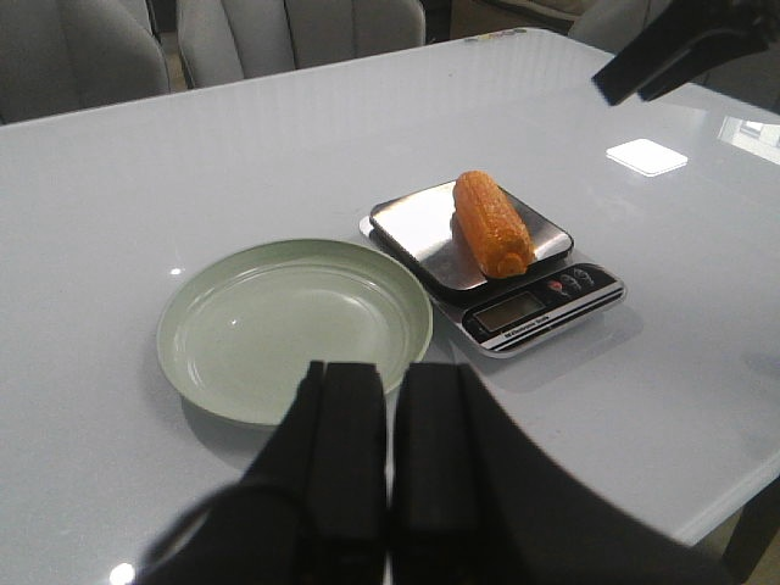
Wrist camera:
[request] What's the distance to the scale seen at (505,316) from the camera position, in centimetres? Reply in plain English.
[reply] Measured from the camera, the scale seen at (505,316) is 44.9 cm away.
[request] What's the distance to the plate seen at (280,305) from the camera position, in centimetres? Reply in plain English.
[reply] Measured from the camera, the plate seen at (280,305) is 47.7 cm away.
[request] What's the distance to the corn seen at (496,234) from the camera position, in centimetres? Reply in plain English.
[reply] Measured from the camera, the corn seen at (496,234) is 44.3 cm away.
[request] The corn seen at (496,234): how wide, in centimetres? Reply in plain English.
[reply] Side to side, the width of the corn seen at (496,234) is about 4.3 cm.
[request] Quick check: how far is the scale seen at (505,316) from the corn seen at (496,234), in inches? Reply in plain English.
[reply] The 3D distance between the scale seen at (505,316) and the corn seen at (496,234) comes to 2.4 in.
